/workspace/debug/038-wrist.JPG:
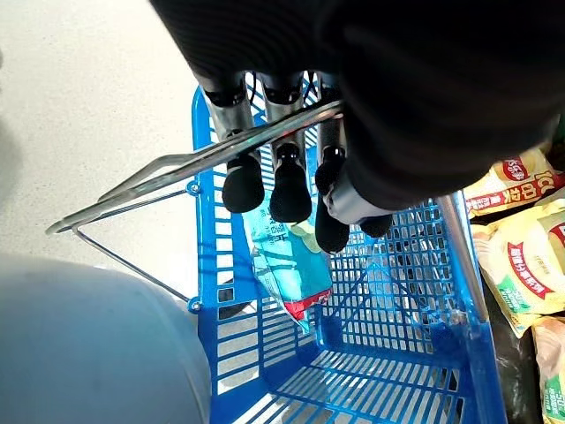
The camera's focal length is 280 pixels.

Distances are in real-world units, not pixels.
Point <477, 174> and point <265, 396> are 36.3 cm apart.
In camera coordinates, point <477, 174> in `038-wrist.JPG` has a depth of 6.7 cm.
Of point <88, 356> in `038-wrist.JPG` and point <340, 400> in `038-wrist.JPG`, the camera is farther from point <340, 400> in `038-wrist.JPG`.
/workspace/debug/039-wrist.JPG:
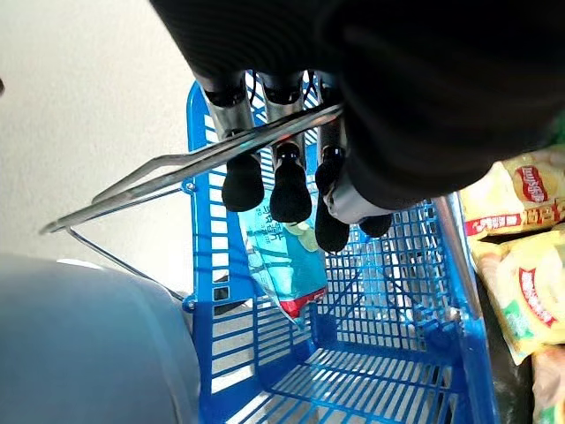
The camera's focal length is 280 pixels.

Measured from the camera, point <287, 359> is 39.0 cm away.
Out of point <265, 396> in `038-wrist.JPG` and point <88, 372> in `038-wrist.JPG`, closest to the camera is point <88, 372> in `038-wrist.JPG`.
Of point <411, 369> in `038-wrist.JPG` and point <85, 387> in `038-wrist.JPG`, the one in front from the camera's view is point <85, 387> in `038-wrist.JPG`.
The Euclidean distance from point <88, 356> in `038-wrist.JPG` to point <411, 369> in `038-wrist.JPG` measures 36.9 cm.
